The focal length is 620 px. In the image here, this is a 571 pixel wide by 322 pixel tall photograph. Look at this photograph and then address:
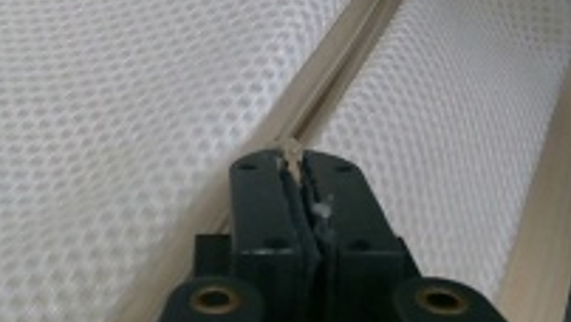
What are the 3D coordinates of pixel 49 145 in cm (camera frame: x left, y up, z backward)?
(6.5, 0.4, -16.5)

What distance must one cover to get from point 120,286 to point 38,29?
0.104 metres

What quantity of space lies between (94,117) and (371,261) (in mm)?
116

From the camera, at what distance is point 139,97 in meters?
0.174

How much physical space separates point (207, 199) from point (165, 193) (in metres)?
0.011

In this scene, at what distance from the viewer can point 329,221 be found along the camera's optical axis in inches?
3.40

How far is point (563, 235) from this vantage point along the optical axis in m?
0.251

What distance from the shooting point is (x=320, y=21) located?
19.0 centimetres

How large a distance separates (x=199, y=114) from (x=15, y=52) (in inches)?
2.74

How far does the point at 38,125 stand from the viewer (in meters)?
0.168

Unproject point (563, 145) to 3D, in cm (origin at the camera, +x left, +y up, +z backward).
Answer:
(-12.1, 0.7, -27.7)

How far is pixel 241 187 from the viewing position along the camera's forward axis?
0.321ft

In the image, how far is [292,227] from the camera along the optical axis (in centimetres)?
8.5

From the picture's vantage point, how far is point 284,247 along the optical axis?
0.265ft

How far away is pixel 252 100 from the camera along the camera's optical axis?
0.537 feet

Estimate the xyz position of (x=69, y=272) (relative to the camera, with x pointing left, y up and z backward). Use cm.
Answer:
(4.3, -2.2, -11.8)
